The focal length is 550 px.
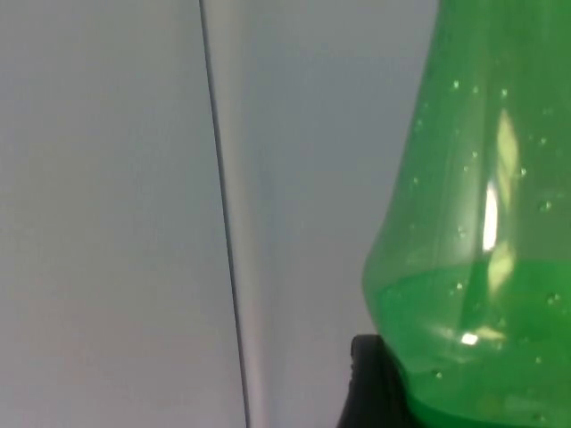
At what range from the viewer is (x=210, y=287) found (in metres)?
0.316

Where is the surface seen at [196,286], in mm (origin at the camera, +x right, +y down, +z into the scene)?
(-53, 36, 312)

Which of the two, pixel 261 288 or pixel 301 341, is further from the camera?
pixel 301 341

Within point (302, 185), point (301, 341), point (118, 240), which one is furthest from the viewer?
point (301, 341)

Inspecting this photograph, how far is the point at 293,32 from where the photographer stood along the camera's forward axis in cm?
30.6

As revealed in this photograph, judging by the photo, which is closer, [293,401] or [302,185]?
[302,185]

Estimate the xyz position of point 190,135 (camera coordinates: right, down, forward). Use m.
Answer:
(-0.052, -0.047, 0.292)

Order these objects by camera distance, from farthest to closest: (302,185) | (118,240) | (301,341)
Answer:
(301,341)
(302,185)
(118,240)

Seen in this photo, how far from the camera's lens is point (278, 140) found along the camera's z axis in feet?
1.040

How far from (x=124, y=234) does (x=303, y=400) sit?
0.169 m

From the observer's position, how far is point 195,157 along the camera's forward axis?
0.296m

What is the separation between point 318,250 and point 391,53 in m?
0.130

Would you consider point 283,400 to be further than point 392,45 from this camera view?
Yes

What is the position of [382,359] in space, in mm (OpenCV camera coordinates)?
(17, 25, 101)

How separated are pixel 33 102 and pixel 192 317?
140mm

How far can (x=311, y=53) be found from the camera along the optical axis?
12.37 inches

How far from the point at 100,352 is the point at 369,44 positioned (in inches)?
9.21

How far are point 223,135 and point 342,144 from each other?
0.256 ft

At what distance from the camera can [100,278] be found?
11.20 inches

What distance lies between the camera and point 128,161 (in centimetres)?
27.9

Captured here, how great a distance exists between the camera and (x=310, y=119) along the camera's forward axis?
32.4cm

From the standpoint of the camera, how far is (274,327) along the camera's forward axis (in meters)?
0.344

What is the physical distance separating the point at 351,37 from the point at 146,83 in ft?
0.408
